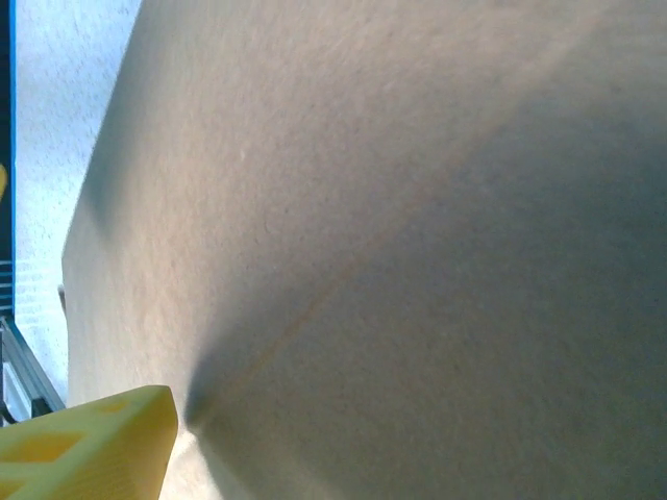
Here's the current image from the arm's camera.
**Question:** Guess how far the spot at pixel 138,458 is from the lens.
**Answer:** 0.079 m

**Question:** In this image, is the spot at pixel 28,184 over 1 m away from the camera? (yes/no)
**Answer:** no

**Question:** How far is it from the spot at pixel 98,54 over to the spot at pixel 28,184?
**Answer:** 0.256 m

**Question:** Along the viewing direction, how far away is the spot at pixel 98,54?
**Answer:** 0.321 m

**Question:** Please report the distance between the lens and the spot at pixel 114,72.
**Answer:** 0.304 m

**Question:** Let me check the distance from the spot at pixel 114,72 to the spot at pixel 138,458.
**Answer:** 0.313 m

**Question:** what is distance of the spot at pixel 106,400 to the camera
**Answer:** 0.083 m

